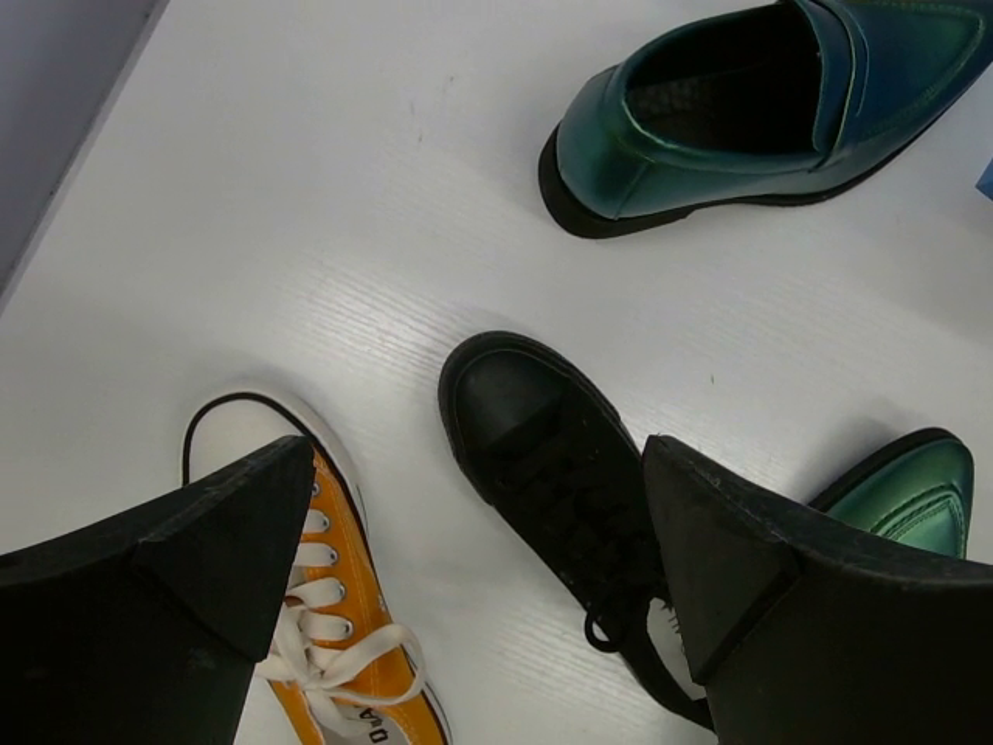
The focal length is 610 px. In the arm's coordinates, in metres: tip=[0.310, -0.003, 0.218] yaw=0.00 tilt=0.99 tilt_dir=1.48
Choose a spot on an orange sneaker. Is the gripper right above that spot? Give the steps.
Orange sneaker: at (343, 668)
Spot straight below the gripper: (446, 442)
Offset right in the picture ~ -0.049 m
Offset up in the picture ~ -0.099 m
Picture right, in the arm's axes = (cos(yaw), sin(yaw)) = (cos(0.00), sin(0.00)) = (1.000, 0.000)
Picture up, in the arm's axes = (-sin(yaw), cos(yaw)) = (0.000, 1.000)
Move = offset right * picture right + offset up * picture up = -0.049 * (1.000, 0.000) + (-0.099) * (0.000, 1.000) = (-0.049, -0.099) m
Target = tip + move = (0.310, -0.003) + (-0.049, -0.099) = (0.261, -0.102) m
Distance to move = sqrt((-0.049)**2 + (-0.099)**2) = 0.110 m
Lined up (within 0.02 m)? 0.110 >= 0.02, so no
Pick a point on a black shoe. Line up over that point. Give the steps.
Black shoe: at (546, 450)
Spot straight below the gripper: (446, 442)
Offset right in the picture ~ 0.049 m
Offset up in the picture ~ -0.004 m
Picture right, in the arm's axes = (cos(yaw), sin(yaw)) = (cos(0.00), sin(0.00)) = (1.000, 0.000)
Picture up, in the arm's axes = (-sin(yaw), cos(yaw)) = (0.000, 1.000)
Move = offset right * picture right + offset up * picture up = 0.049 * (1.000, 0.000) + (-0.004) * (0.000, 1.000) = (0.049, -0.004) m
Target = tip + move = (0.310, -0.003) + (0.049, -0.004) = (0.359, -0.007) m
Distance to move = sqrt(0.049**2 + (-0.004)**2) = 0.049 m
Lined up before moving (within 0.02 m)? 0.049 >= 0.02, so no
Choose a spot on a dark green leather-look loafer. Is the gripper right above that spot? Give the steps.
Dark green leather-look loafer: at (773, 104)
Spot straight below the gripper: (446, 442)
Offset right in the picture ~ 0.177 m
Offset up in the picture ~ 0.182 m
Picture right, in the arm's axes = (cos(yaw), sin(yaw)) = (cos(0.00), sin(0.00)) = (1.000, 0.000)
Picture up, in the arm's axes = (-sin(yaw), cos(yaw)) = (0.000, 1.000)
Move = offset right * picture right + offset up * picture up = 0.177 * (1.000, 0.000) + 0.182 * (0.000, 1.000) = (0.177, 0.182) m
Target = tip + move = (0.310, -0.003) + (0.177, 0.182) = (0.487, 0.179) m
Distance to move = sqrt(0.177**2 + 0.182**2) = 0.254 m
Lined up (within 0.02 m)? 0.254 >= 0.02, so no
